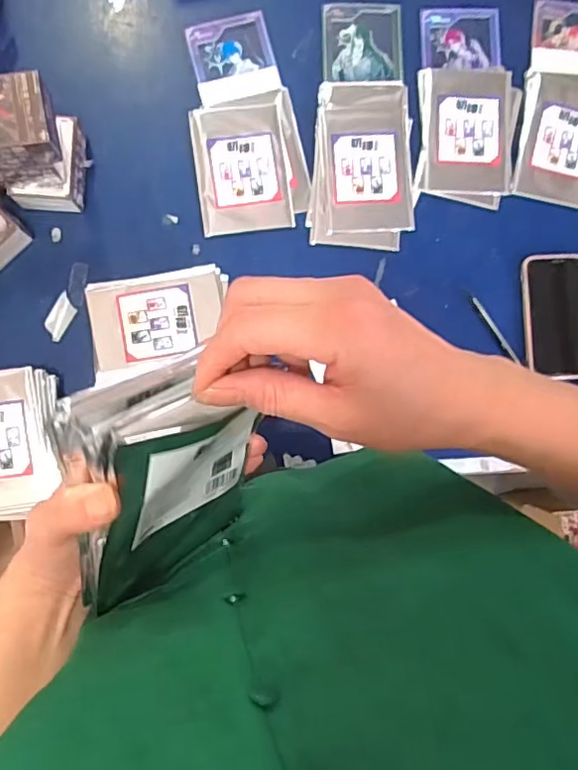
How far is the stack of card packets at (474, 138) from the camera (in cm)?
71.0
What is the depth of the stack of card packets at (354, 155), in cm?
70.2
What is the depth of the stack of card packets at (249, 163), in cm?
69.9
